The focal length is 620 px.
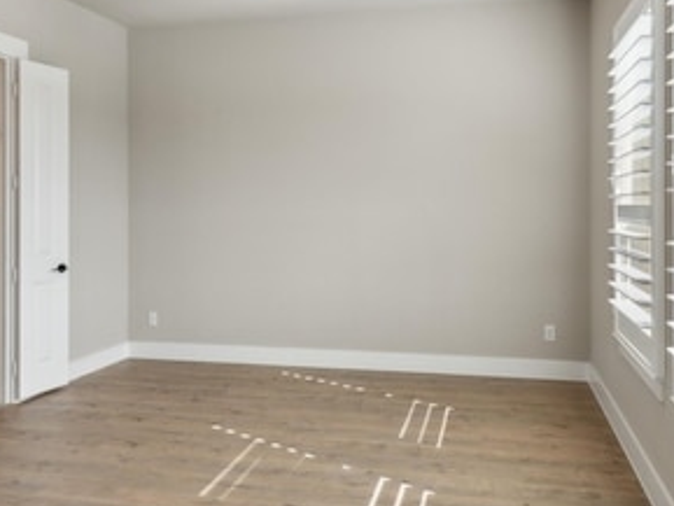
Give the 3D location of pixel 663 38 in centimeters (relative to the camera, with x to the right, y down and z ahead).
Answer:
(135, -89, 240)

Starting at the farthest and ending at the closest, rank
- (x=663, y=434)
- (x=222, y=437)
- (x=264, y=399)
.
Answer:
(x=264, y=399) > (x=222, y=437) > (x=663, y=434)

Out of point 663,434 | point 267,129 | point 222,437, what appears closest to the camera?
point 663,434

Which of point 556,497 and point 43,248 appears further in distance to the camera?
point 43,248

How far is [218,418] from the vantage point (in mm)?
4078

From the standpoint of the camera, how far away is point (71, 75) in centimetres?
489

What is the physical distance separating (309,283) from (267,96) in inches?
63.4

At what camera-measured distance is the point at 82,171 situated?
200 inches

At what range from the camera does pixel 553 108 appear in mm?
4590

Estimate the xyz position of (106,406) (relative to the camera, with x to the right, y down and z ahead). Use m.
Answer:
(-1.53, 1.02, 4.37)

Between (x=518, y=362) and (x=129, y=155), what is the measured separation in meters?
3.77

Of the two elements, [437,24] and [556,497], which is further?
[437,24]

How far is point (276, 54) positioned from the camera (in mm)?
5136

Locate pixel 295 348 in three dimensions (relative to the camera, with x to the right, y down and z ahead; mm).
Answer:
(-326, 778, 5255)

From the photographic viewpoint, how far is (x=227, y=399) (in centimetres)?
445

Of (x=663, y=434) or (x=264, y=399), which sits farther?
(x=264, y=399)

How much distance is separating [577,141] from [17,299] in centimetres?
416

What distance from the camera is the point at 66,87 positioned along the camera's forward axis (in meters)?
4.66

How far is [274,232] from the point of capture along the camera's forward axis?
5278 mm

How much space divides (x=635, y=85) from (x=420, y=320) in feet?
8.68

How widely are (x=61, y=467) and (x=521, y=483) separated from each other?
234 cm

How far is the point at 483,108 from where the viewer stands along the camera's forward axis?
472 cm

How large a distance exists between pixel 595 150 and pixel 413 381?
2163 mm
